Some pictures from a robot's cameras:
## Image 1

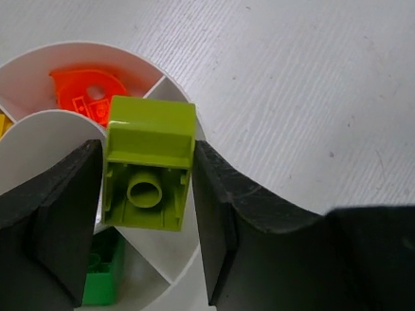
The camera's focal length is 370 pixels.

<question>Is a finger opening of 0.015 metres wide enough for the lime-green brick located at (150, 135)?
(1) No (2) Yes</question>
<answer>(1) No</answer>
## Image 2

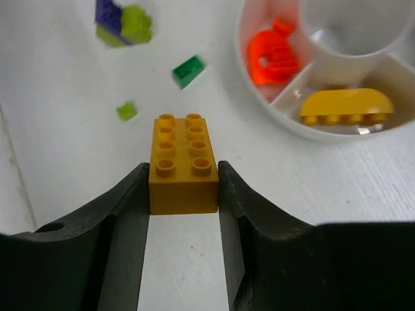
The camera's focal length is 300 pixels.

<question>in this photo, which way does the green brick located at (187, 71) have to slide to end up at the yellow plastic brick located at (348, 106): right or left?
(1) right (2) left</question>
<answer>(1) right</answer>
